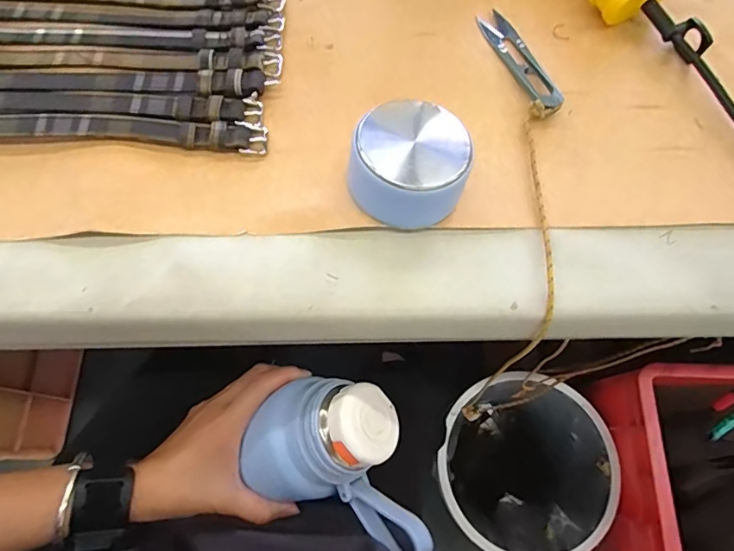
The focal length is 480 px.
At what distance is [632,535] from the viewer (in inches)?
25.94

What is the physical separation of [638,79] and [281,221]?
0.280m

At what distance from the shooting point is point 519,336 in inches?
12.42

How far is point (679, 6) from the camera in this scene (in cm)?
38.1

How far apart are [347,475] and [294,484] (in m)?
0.044

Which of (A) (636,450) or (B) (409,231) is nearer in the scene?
(B) (409,231)

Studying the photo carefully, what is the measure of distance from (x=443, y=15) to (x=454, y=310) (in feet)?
0.764

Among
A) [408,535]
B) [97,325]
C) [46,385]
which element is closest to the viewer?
[97,325]

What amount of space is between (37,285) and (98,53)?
173 mm

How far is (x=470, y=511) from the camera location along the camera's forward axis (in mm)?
902

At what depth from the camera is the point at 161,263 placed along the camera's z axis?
290 mm

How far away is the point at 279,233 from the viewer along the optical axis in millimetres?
303

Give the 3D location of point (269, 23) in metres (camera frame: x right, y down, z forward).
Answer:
(-0.072, -0.186, 0.357)

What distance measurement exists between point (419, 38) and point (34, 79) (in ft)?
0.893

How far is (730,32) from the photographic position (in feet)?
1.230

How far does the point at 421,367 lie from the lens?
718mm

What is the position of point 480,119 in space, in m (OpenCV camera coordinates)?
(0.080, -0.109, 0.340)

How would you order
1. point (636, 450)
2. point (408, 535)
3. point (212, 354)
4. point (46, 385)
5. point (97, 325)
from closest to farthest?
1. point (97, 325)
2. point (408, 535)
3. point (212, 354)
4. point (636, 450)
5. point (46, 385)

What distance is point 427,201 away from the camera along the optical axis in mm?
278

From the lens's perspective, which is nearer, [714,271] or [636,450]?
[714,271]

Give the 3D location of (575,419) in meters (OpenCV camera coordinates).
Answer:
(0.331, 0.228, 0.769)

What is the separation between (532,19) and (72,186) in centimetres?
35.0

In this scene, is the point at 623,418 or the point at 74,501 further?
the point at 623,418
